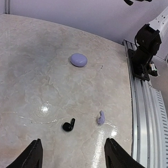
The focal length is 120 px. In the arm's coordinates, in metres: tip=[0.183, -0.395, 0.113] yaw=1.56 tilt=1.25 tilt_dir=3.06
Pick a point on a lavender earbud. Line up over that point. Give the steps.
Lavender earbud: at (100, 118)
Where the gripper would land: (60, 163)
Offset right in the picture ≈ 0.077 m
Offset up in the picture ≈ 0.087 m
Picture right, in the arm's axes = (cos(yaw), sin(yaw)) = (cos(1.56), sin(1.56)) = (0.011, 1.000)
Picture up, in the arm's axes = (-sin(yaw), cos(yaw)) = (-1.000, 0.011)
Move = offset right × picture right + offset up × picture up = 0.077 × (0.011, 1.000) + 0.087 × (-1.000, 0.011) = (-0.086, 0.078) m
Target = tip + move = (0.183, -0.395) + (-0.086, 0.078) = (0.097, -0.317) m
Distance to move = √((-0.086)² + 0.078²) = 0.116 m
Lined up already (within 0.02 m)? 0.116 ≥ 0.02, so no
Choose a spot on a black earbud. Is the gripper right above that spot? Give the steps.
Black earbud: at (68, 125)
Where the gripper would land: (60, 163)
Offset right in the picture ≈ 0.012 m
Offset up in the picture ≈ 0.067 m
Picture right, in the arm's axes = (cos(yaw), sin(yaw)) = (cos(1.56), sin(1.56)) = (0.011, 1.000)
Picture up, in the arm's axes = (-sin(yaw), cos(yaw)) = (-1.000, 0.011)
Move = offset right × picture right + offset up × picture up = 0.012 × (0.011, 1.000) + 0.067 × (-1.000, 0.011) = (-0.067, 0.013) m
Target = tip + move = (0.183, -0.395) + (-0.067, 0.013) = (0.116, -0.382) m
Distance to move = √((-0.067)² + 0.013²) = 0.068 m
Lined up (within 0.02 m)? 0.068 ≥ 0.02, so no
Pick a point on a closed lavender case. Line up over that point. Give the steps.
Closed lavender case: at (78, 59)
Where the gripper would land: (60, 163)
Offset right in the picture ≈ 0.037 m
Offset up in the picture ≈ 0.255 m
Picture right, in the arm's axes = (cos(yaw), sin(yaw)) = (cos(1.56), sin(1.56)) = (0.011, 1.000)
Picture up, in the arm's axes = (-sin(yaw), cos(yaw)) = (-1.000, 0.011)
Move = offset right × picture right + offset up × picture up = 0.037 × (0.011, 1.000) + 0.255 × (-1.000, 0.011) = (-0.255, 0.040) m
Target = tip + move = (0.183, -0.395) + (-0.255, 0.040) = (-0.072, -0.355) m
Distance to move = √((-0.255)² + 0.040²) = 0.258 m
Lined up already (within 0.02 m)? 0.258 ≥ 0.02, so no
